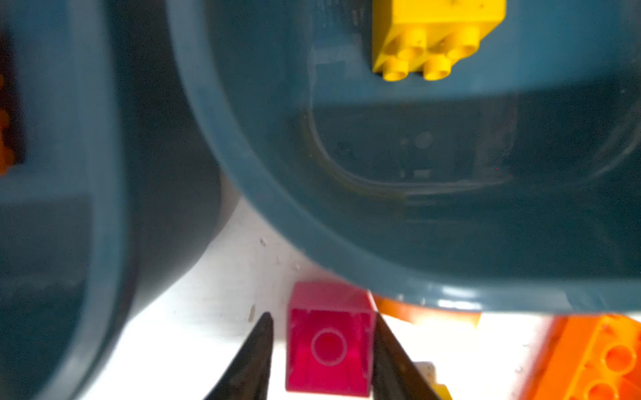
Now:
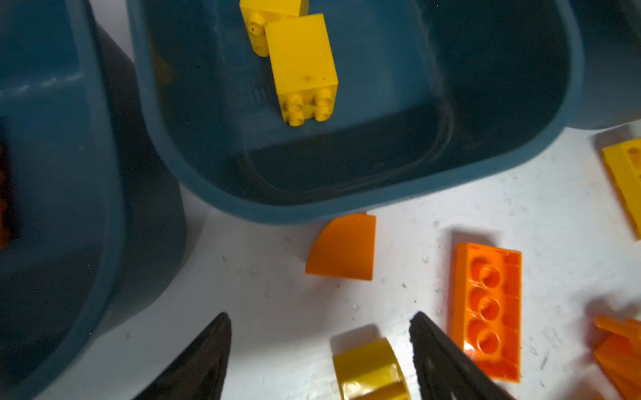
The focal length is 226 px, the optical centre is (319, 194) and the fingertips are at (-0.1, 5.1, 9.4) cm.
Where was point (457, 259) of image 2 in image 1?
[574, 320]
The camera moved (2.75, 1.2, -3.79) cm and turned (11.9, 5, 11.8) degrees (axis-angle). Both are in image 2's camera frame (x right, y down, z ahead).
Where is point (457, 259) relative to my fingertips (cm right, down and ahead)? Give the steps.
Same point in image 1: (574, 320)
Lens distortion: small
Without the rotation = (574, 320) rotated by (-11.9, -5, -11.8) degrees = (583, 315)
Disparity in x = 583 − 457 = 126 px
Pixels from centre = 583 − 319 = 264 px
Depth = (focal length × move right − pixels from centre × move ahead) ÷ disparity = (226 × 2.75 − 264 × (-3.79)) ÷ 126 = (621.5 − (-1000.56)) ÷ 126 = 1622.06 ÷ 126 = 12.9 cm
Right of the camera ≈ 7.9 cm
Down from the camera ≈ 3.5 cm
From the fingertips = (right, down, depth) − fingertips = (7.9, 3.5, 12.9) − (-0.1, 5.1, 9.4) = (8.0, -1.6, 3.5) cm
Would closing now pinch that exact spot? no
